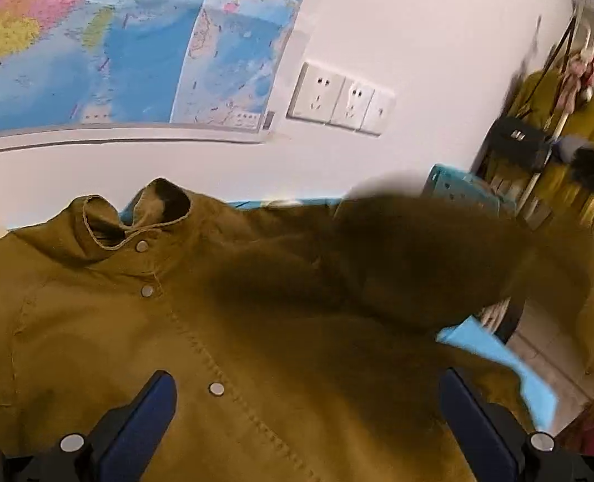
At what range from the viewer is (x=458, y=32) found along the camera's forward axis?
0.60 m

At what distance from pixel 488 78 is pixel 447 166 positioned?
30.7 centimetres

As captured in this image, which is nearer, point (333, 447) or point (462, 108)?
point (333, 447)

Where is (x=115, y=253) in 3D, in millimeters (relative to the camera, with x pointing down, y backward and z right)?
(9, -278, -165)

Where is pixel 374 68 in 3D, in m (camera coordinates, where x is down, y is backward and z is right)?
(-0.292, -0.511, 0.128)

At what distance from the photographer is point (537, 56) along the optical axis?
970 mm

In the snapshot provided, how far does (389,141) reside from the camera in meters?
0.65

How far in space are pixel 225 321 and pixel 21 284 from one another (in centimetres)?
18.2

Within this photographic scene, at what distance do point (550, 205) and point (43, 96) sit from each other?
4.106ft

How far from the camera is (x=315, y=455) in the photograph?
0.20m

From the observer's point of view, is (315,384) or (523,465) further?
(315,384)

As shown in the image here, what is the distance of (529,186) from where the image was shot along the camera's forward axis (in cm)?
93.6

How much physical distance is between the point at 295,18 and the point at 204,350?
39.5cm

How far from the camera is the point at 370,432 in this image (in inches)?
8.62

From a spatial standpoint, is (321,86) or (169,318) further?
(321,86)

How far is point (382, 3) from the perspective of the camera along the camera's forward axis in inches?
17.10

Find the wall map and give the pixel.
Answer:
(26, 7)

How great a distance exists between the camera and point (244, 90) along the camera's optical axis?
0.39 m
